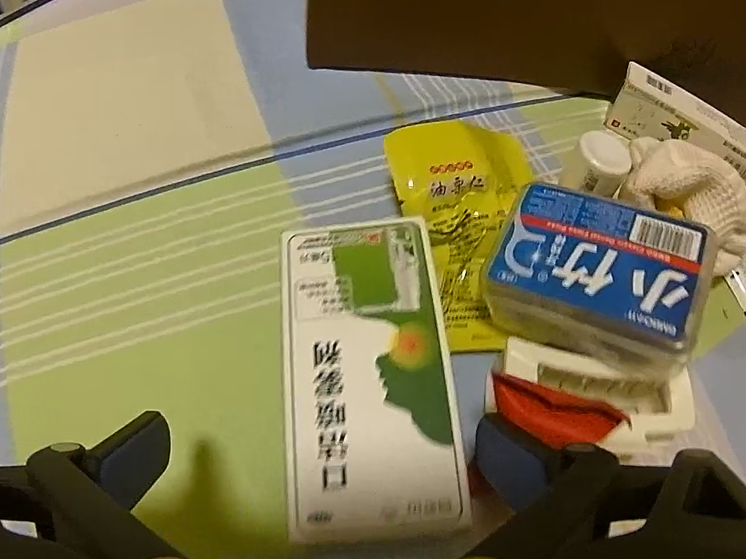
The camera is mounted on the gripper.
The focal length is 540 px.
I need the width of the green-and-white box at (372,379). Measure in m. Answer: Around 0.054 m.
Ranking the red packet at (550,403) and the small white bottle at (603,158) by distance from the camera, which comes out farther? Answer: The small white bottle.
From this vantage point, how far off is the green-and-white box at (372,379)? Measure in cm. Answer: Around 16.8 cm.
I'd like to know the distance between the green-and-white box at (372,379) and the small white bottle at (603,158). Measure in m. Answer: Around 0.143 m.
